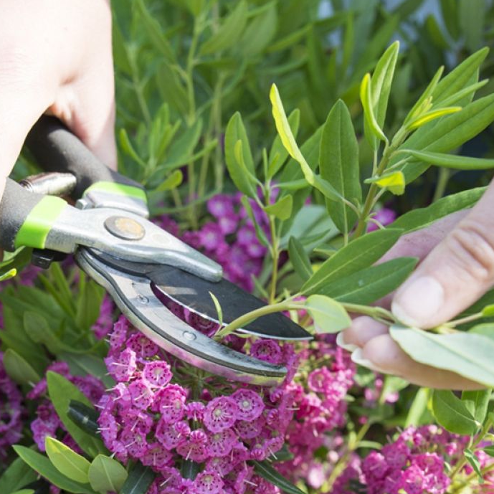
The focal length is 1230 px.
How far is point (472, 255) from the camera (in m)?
0.441
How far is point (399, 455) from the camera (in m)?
0.554
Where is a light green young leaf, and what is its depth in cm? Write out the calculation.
Pixel: (340, 166)
Endpoints: (337, 103), (345, 234)
Size in the image = sqrt((345 - 337)**2 + (234 - 103)**2) = 131 px
True size ~ 5.5 cm
Distance from the camera = focal length * true size / size in the image = 1230 * 5.5 / 131 = 51.6 cm
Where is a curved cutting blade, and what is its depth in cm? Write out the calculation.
Pixel: (173, 325)
Endpoints: (76, 259), (275, 384)
Size in the image = sqrt((275 - 76)**2 + (384 - 259)**2) = 235 px
True size ~ 9.4 cm
Distance from the camera = focal length * true size / size in the image = 1230 * 9.4 / 235 = 49.2 cm
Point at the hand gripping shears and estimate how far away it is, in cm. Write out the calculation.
Pixel: (131, 256)
Endpoints: (27, 143), (283, 376)
Size in the image = sqrt((283 - 27)**2 + (376 - 143)**2) = 346 px
True size ~ 14.7 cm
Distance from the camera = focal length * true size / size in the image = 1230 * 14.7 / 346 = 52.3 cm
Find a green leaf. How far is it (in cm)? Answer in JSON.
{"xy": [462, 357], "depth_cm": 41.3}
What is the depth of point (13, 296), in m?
0.604
